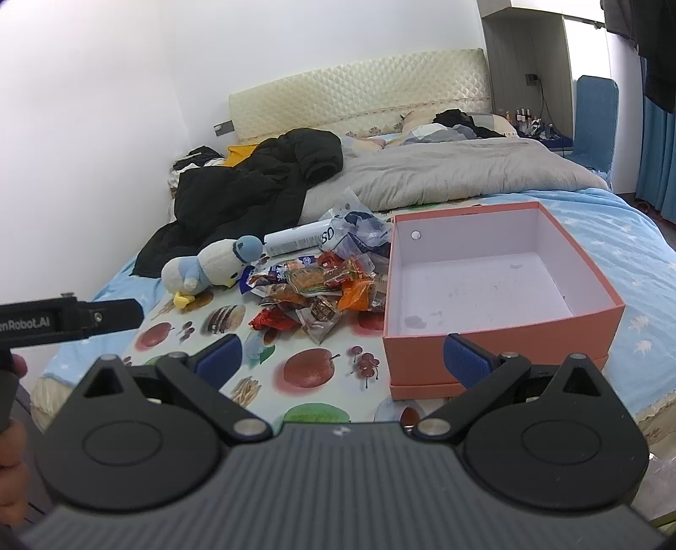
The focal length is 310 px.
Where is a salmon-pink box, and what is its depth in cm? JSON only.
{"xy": [501, 276], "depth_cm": 54.4}
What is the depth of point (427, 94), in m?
1.78
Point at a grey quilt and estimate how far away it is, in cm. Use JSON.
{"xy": [388, 178], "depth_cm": 91.2}
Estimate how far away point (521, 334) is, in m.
0.29
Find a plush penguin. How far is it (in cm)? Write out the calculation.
Position in the image: (219, 264)
Opposite edges: (204, 247), (222, 285)
Apparent size = sqrt((222 - 204)^2 + (285 - 247)^2) = 42 px
Real size: about 9.7 cm
Distance = focal length * real size / apparent size = 310 * 9.7 / 42 = 71.6 cm
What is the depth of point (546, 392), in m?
0.06
